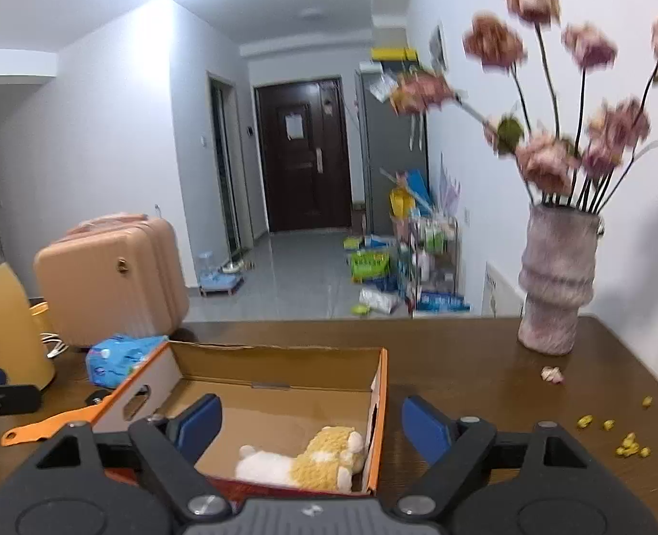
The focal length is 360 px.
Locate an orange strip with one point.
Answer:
[49,425]

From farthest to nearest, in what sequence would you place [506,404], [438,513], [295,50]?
1. [295,50]
2. [506,404]
3. [438,513]

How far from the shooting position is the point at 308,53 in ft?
13.681

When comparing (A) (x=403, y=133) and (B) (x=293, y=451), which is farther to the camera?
(A) (x=403, y=133)

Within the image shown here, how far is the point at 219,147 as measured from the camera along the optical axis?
11.782 feet

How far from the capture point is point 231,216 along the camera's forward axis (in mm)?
3735

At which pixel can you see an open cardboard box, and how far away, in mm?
(274, 350), 470 mm

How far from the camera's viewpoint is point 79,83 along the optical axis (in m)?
2.378

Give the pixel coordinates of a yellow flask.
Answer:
[0,316]

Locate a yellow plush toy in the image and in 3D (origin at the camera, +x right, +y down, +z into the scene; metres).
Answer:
[327, 457], at (0.000, 0.171, 0.291)

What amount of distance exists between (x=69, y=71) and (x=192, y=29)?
125.0 cm

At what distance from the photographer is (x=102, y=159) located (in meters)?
2.587

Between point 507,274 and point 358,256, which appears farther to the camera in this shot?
point 358,256

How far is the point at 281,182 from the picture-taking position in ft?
15.656

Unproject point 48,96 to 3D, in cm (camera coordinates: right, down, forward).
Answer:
(-269.6, -183.2, 241.2)

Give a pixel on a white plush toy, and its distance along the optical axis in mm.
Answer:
[265,467], 289 mm

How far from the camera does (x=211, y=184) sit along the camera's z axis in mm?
3291

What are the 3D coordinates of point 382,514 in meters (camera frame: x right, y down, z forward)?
(0.010, 0.041, 0.049)

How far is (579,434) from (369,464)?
0.953ft

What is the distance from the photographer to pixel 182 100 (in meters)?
2.640

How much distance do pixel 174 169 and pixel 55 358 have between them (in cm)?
232.2

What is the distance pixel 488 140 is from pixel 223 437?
594 millimetres
